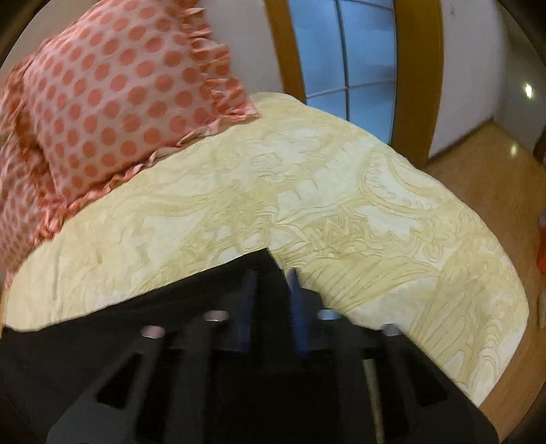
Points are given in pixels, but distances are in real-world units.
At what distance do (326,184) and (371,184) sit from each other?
0.124 ft

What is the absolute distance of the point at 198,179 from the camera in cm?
20.7

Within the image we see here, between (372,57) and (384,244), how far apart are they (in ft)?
3.842

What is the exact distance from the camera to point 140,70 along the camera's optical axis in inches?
7.59

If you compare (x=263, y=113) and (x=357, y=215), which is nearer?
(x=357, y=215)

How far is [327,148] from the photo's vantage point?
0.196m

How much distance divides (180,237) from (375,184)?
0.164 metres

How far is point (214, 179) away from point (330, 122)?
0.494 feet

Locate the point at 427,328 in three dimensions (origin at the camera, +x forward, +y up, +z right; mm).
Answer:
(84, -60, 87)

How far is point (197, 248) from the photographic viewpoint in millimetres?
150

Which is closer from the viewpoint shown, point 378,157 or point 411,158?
point 378,157

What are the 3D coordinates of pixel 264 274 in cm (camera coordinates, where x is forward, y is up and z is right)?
(12.2, -3.1, -0.5)

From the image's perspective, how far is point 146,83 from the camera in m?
0.206

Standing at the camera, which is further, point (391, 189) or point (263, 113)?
point (263, 113)

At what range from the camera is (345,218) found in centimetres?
14.2

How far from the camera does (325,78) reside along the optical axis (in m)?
0.780

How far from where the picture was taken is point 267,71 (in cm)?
41.9
